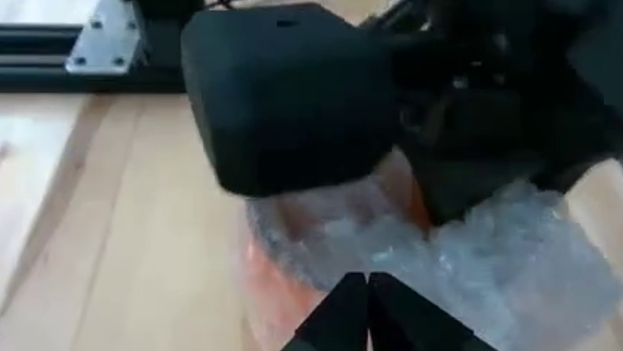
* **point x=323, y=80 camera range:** 10 centimeters
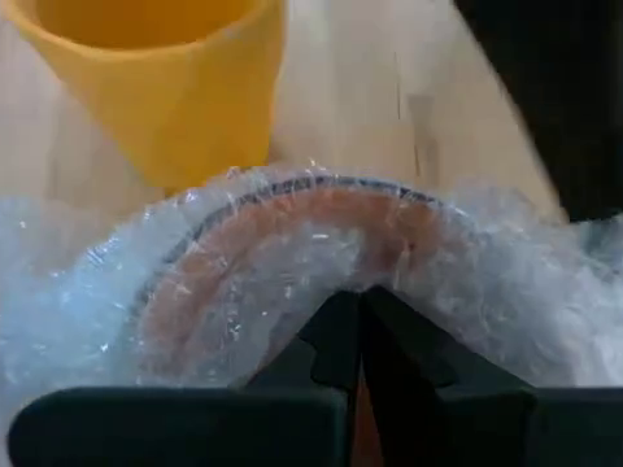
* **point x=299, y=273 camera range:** 10 centimeters
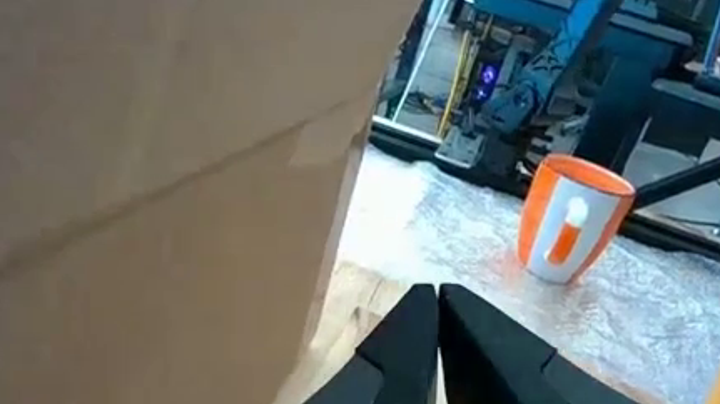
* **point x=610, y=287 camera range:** 50 centimeters
